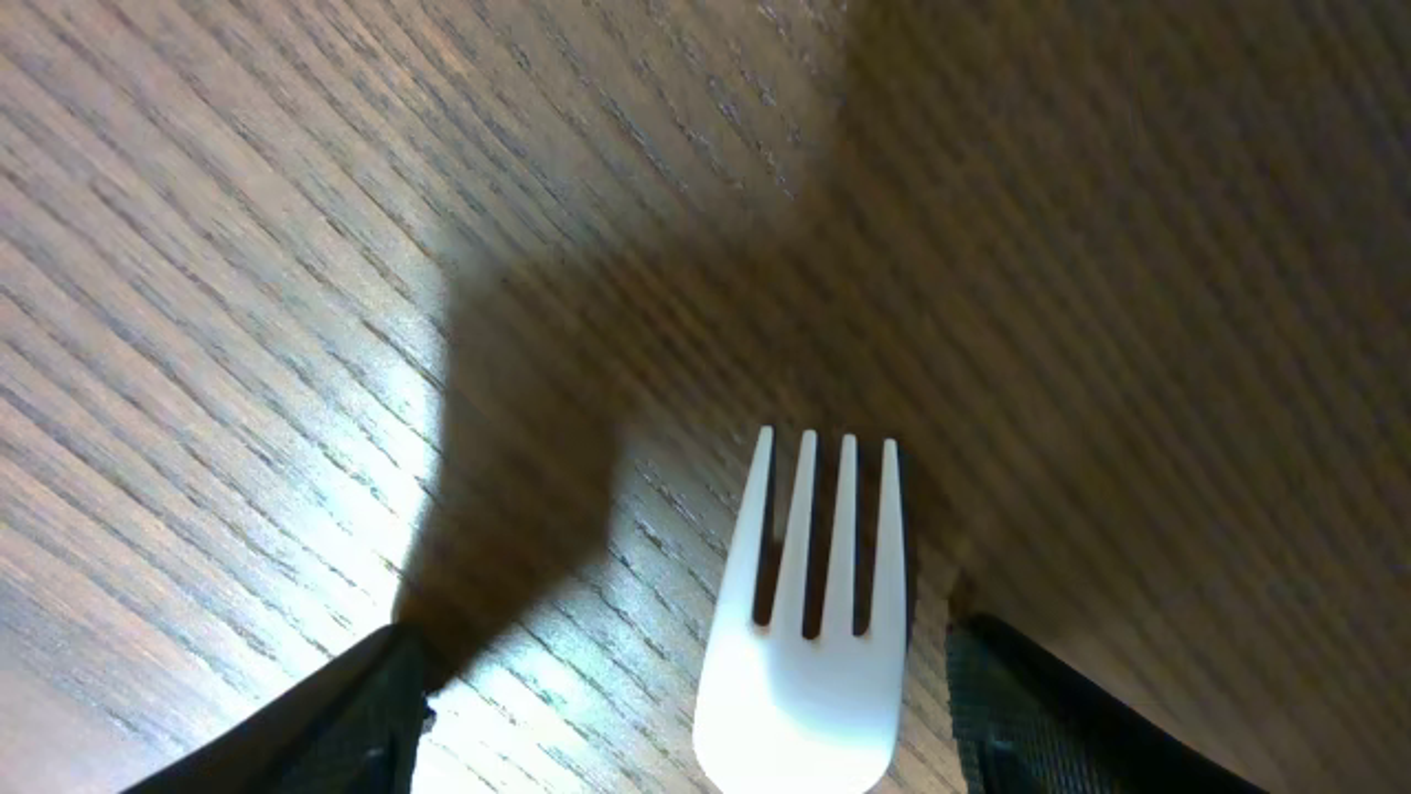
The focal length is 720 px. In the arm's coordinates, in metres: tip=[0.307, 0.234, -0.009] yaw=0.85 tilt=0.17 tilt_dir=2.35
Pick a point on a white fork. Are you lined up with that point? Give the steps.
White fork: pixel (796, 695)
Going straight down, the gripper lands at: (705, 651)
Offset right in the picture ~ 0.011 m
Offset up in the picture ~ -0.001 m
Picture right, in the arm's axes = (cos(yaw), sin(yaw)) = (cos(0.85), sin(0.85)) = (0.660, 0.751)
Picture up, in the arm's axes = (-sin(yaw), cos(yaw)) = (-0.751, 0.660)
Move = offset right * picture right + offset up * picture up = 0.011 * (0.660, 0.751) + (-0.001) * (-0.751, 0.660) = (0.008, 0.008) m
Goal = tip + move = (0.307, 0.234) + (0.008, 0.008) = (0.315, 0.242) m
Distance to move = sqrt(0.008**2 + 0.008**2) = 0.011 m
Lined up (within 0.02 m)? 0.011 < 0.02, so yes
